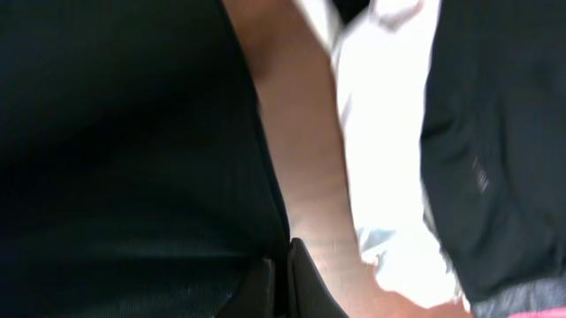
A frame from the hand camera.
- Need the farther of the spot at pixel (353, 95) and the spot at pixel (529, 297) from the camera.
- the spot at pixel (529, 297)
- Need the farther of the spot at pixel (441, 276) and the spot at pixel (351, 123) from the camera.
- the spot at pixel (441, 276)
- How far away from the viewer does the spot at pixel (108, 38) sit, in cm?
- The depth is 26.1 cm.
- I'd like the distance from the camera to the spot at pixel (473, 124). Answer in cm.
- It's roughly 26.4 cm from the lens.
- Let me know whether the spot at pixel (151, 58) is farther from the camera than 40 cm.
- no
